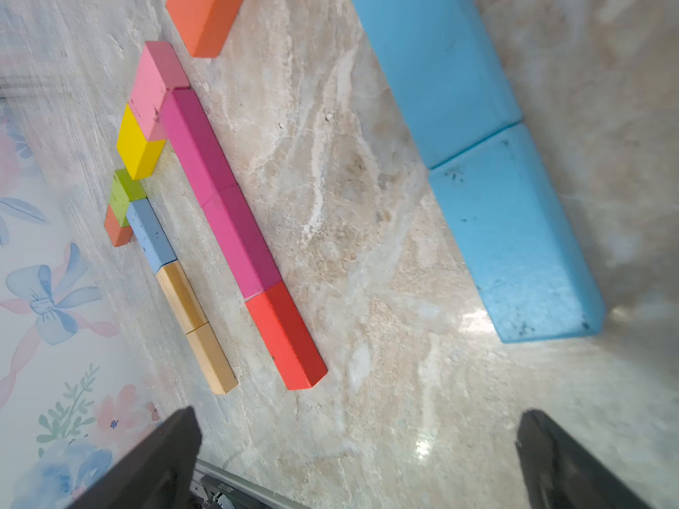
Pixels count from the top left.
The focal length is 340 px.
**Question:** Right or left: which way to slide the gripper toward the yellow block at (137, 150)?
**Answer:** Left, as far as I can tell.

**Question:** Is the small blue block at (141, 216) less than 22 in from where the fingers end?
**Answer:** Yep.

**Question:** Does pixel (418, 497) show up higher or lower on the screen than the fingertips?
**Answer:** Pixel (418, 497) is lower in the image.

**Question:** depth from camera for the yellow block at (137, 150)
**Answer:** Depth: 10 in.

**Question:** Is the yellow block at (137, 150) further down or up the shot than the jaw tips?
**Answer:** In the shot, the yellow block at (137, 150) appears further up.

